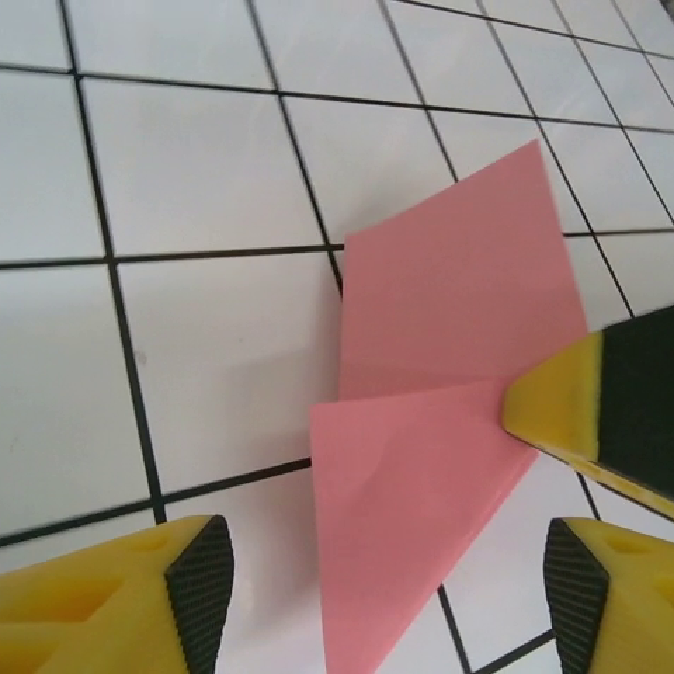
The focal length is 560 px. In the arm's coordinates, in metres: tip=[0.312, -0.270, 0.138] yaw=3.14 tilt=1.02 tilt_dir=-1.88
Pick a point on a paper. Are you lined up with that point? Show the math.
Paper: pixel (444, 452)
Spot straight below the gripper: (227, 591)
Error right in the picture ≈ 0.049 m
Error up in the picture ≈ 0.037 m
Picture right, in the arm's axes = (cos(yaw), sin(yaw)) = (cos(3.14), sin(3.14)) = (-1.000, 0.002)
Picture up, in the arm's axes = (-sin(yaw), cos(yaw)) = (-0.002, -1.000)
Move = error right × picture right + error up × picture up = 0.049 × (-1.000, 0.002) + 0.037 × (-0.002, -1.000) = (-0.049, -0.037) m
New position = tip + move = (0.312, -0.270) + (-0.049, -0.037) = (0.263, -0.307) m
Distance to move = √((-0.049)² + (-0.037)²) = 0.061 m
Lined up (within 0.02 m)? 0.061 ≥ 0.02, so no
